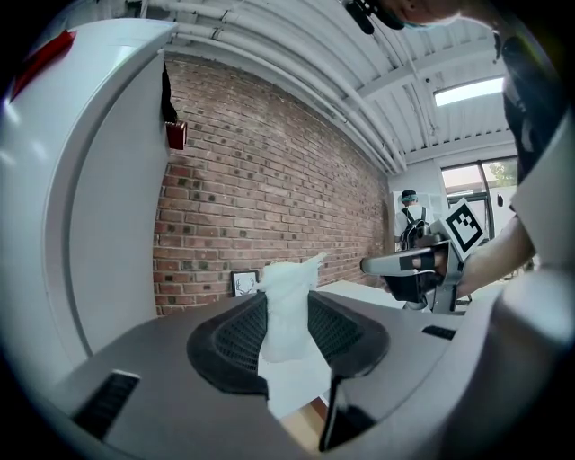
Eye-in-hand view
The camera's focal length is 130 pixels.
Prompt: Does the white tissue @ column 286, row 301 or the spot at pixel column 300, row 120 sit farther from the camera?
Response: The spot at pixel column 300, row 120, I'd say.

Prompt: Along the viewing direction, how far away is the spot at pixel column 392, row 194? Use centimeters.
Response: That's 185.8 centimeters.

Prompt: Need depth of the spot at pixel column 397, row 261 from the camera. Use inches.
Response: It's 6.0 inches away.

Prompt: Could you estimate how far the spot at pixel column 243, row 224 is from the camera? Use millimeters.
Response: Its depth is about 743 millimeters.

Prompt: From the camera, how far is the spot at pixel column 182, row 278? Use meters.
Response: Around 0.545 meters.

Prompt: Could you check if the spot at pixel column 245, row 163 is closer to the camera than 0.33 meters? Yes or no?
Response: no

